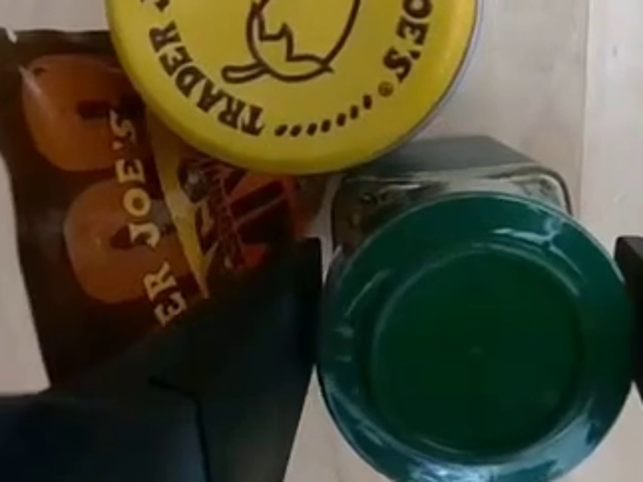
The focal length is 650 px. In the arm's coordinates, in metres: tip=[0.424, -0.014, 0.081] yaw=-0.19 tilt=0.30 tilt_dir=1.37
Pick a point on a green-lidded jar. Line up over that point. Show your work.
Green-lidded jar: at (476, 341)
Where the gripper would land: (470, 259)
Offset right in the image ≈ -0.001 m
Offset up in the image ≈ -0.006 m
Image right, in the arm's axes = (cos(yaw), sin(yaw)) = (cos(-0.19), sin(-0.19)) = (0.982, -0.189)
Image up, in the arm's axes = (-sin(yaw), cos(yaw)) = (0.189, 0.982)
Move = offset right × image right + offset up × image up = -0.001 × (0.982, -0.189) + (-0.006) × (0.189, 0.982) = (-0.002, -0.006) m
New position = tip + move = (0.424, -0.014) + (-0.002, -0.006) = (0.422, -0.020) m
Distance to move = √((-0.002)² + (-0.006)²) = 0.006 m
Already lined up (within 0.02 m)? 0.006 < 0.02, so yes
